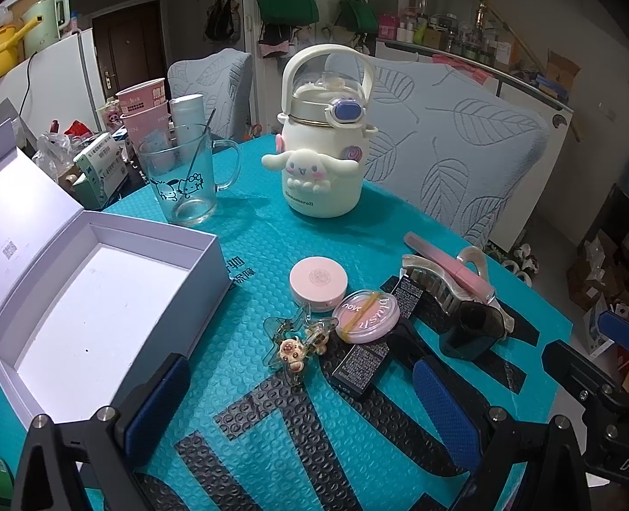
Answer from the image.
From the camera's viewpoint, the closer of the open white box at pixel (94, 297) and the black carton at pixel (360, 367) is the black carton.
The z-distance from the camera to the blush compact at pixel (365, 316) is 0.197 m.
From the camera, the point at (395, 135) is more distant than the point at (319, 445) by 0.295 m.
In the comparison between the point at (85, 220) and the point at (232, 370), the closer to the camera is the point at (232, 370).
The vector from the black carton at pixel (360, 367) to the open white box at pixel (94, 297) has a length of 0.282 m.
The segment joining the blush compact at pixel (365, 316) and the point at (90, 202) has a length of 0.443 m.
